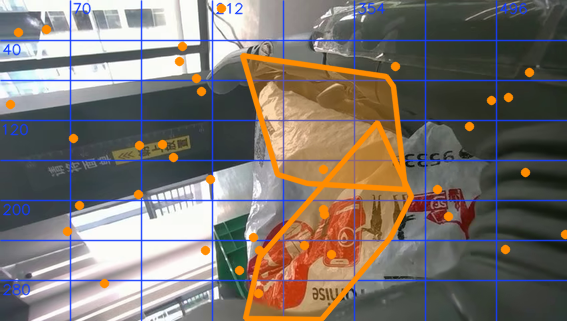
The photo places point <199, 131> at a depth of 0.353 m.
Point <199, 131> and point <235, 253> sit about 0.329 m from each other.
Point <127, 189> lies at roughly 0.346 m from the camera.
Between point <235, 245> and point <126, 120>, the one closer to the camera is point <126, 120>.
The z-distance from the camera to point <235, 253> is 0.588 m.
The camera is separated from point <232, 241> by 0.602 m.
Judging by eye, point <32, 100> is 0.264 m from the camera.
